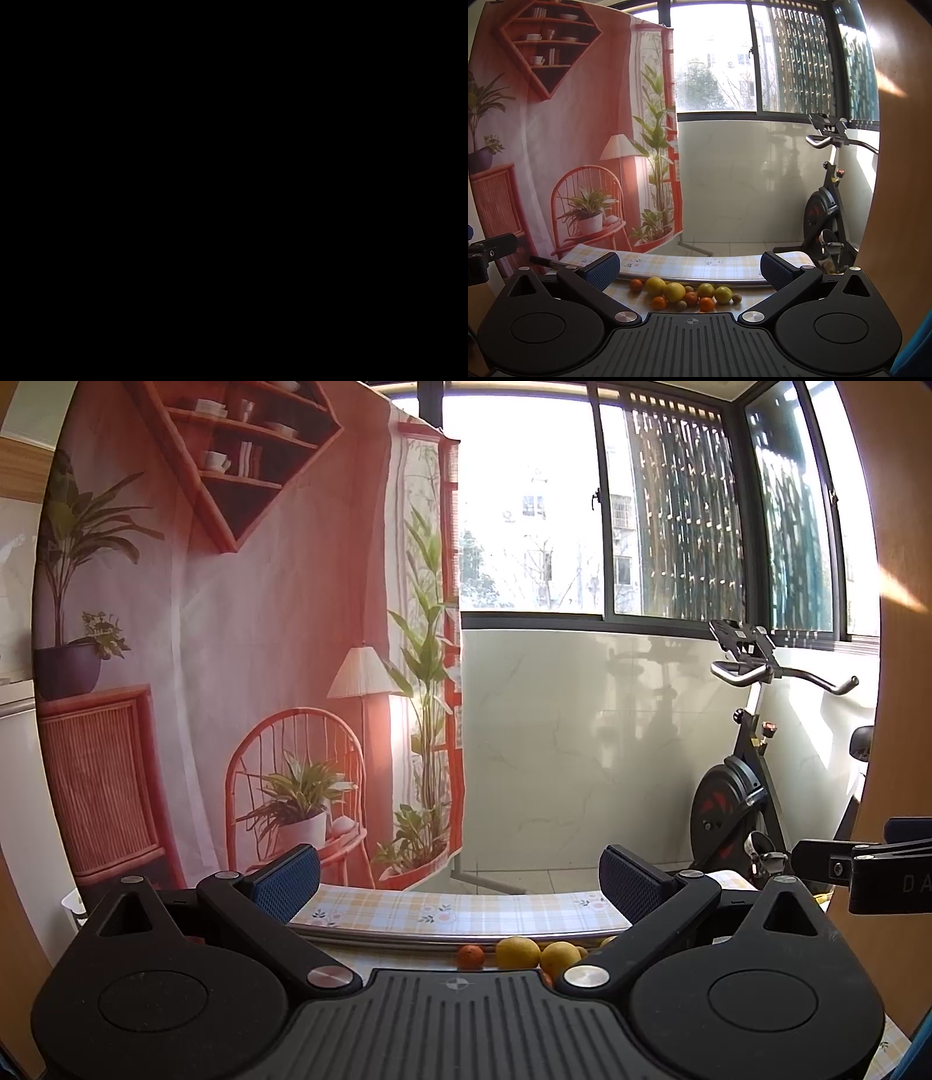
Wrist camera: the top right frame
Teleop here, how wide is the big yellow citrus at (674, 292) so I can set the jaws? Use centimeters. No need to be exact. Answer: 5 cm
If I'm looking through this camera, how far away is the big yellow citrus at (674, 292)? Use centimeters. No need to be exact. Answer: 52 cm
